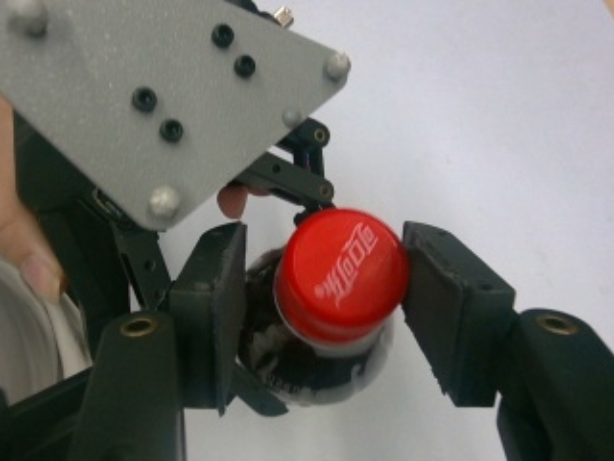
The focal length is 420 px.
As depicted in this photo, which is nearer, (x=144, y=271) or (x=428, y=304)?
(x=428, y=304)

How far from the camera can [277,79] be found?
0.349 ft

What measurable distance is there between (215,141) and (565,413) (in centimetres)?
8.6

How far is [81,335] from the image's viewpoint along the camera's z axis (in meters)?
0.308

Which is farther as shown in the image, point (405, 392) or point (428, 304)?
point (405, 392)

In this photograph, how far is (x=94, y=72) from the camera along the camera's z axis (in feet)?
0.294

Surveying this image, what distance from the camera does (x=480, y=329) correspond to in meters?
0.074

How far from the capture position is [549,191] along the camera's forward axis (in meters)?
0.354

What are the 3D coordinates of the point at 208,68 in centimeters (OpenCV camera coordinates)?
(-2.4, -3.9, 9.9)

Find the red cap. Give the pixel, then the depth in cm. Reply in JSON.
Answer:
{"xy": [342, 275], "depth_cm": 9.2}

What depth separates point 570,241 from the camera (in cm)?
33.9

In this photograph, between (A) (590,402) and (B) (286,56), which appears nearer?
(A) (590,402)

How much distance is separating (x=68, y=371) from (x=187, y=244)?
12.3cm

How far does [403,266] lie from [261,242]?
0.740 feet

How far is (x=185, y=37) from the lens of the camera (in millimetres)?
96

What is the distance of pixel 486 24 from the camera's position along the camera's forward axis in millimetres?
420

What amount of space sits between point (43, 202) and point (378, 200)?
24.5cm

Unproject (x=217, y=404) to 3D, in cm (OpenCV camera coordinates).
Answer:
(-1.7, 3.2, 7.7)
